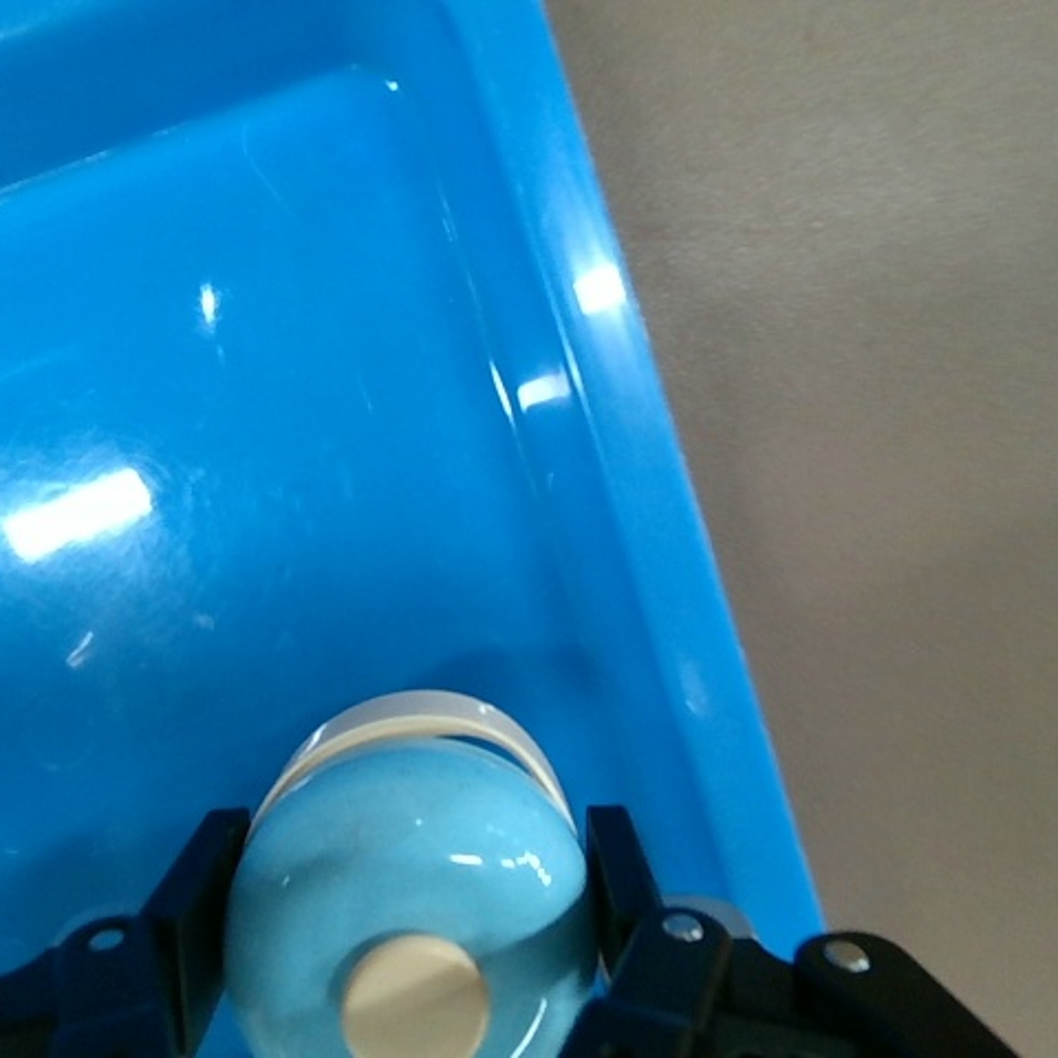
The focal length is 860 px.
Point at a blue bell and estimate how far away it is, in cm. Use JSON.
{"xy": [411, 878], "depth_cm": 11.1}
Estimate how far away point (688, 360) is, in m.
0.172
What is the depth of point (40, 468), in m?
0.176
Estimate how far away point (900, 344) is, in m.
0.171
